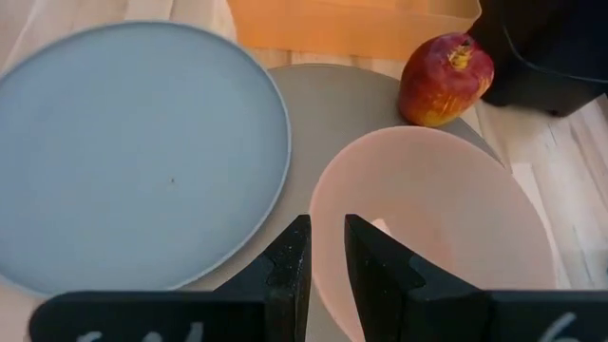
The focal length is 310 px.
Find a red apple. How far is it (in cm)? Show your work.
Pixel: (448, 71)
Opposite edges: (413, 53), (468, 108)
Size in pixels = √((468 - 413)² + (108 - 53)²) = 78 px
Actual size ≈ 6.9 cm
Depth = focal length × actual size / size in pixels = 310 × 6.9 / 78 = 27.4 cm
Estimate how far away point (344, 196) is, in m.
0.243
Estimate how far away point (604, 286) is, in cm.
28.5
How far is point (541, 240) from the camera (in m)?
0.213
